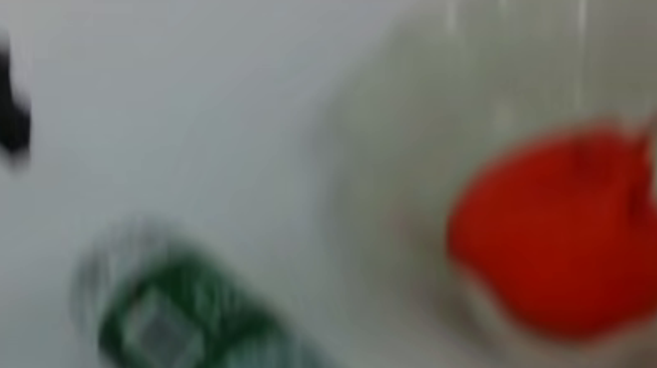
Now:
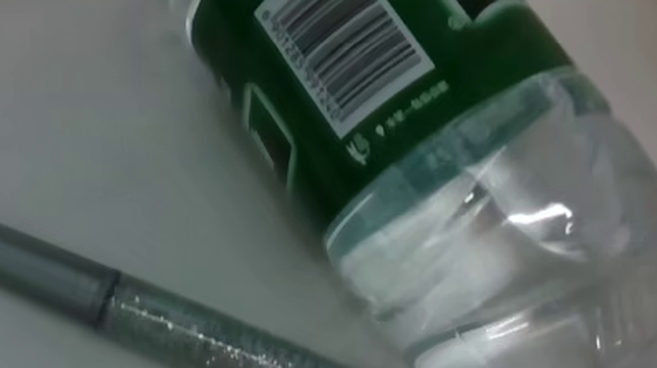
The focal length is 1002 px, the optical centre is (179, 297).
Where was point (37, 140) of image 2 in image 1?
out of view
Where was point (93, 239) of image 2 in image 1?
out of view
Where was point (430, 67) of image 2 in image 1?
[205, 340]
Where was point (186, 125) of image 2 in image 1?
out of view
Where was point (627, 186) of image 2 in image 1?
out of view
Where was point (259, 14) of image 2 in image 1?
[124, 331]
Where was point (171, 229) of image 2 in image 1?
out of view
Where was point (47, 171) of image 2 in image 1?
out of view
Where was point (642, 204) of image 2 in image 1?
out of view
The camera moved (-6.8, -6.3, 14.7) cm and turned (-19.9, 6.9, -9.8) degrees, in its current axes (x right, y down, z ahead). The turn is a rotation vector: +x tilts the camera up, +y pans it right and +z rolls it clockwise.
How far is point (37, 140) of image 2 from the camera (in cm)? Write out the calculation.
In image 1: out of view, so can't triangulate
Depth by eye ~ 23.5 cm
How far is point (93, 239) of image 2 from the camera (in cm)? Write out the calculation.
In image 1: out of view, so can't triangulate
Depth by eye ~ 22.8 cm
